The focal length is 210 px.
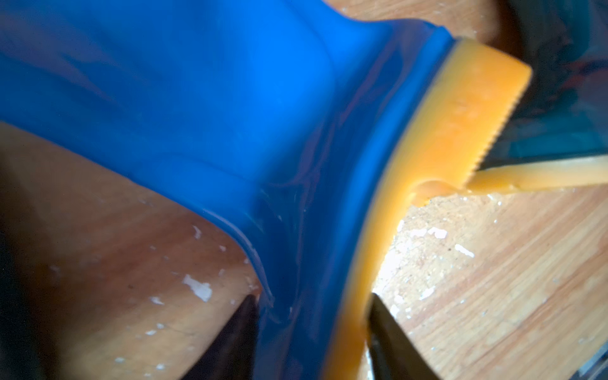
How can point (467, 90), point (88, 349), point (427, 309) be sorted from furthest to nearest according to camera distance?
1. point (427, 309)
2. point (88, 349)
3. point (467, 90)

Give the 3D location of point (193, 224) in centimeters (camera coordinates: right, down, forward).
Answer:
(-7.2, 2.4, 13.4)

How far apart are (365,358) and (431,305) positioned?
0.369ft

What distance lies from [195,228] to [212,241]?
0.013 metres

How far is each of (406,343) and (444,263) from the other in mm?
123

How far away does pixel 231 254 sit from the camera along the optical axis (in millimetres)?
138

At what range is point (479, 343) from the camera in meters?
0.169

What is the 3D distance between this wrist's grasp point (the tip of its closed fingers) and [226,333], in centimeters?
3.5

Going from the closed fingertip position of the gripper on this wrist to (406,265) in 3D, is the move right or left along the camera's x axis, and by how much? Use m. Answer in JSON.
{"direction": "right", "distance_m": 0.074}

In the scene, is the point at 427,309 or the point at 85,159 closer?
the point at 85,159

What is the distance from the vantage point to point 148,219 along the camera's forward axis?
13.0 cm

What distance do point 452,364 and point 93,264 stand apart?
25.6cm

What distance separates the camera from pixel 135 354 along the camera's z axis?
0.127 metres

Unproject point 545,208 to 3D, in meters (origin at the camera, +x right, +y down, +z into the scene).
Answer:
(0.206, 0.020, 0.183)

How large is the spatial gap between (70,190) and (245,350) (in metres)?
0.132

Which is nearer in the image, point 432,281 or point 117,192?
point 117,192

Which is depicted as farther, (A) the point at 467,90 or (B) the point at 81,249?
(B) the point at 81,249

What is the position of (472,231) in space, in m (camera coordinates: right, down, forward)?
(0.132, 0.036, 0.170)

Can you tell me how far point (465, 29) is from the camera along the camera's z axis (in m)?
0.170

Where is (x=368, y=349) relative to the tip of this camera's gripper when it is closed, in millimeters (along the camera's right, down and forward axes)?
(26, 17, -3)

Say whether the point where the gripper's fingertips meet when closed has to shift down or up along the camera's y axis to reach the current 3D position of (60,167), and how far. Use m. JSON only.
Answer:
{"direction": "up", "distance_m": 0.059}

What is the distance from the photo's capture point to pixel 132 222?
128 millimetres

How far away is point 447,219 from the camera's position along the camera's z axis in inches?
6.52

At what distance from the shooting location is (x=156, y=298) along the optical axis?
130 millimetres

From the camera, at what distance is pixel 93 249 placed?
0.124 metres

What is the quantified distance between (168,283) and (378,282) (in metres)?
0.140

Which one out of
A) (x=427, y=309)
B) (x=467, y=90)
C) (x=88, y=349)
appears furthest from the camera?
(x=427, y=309)
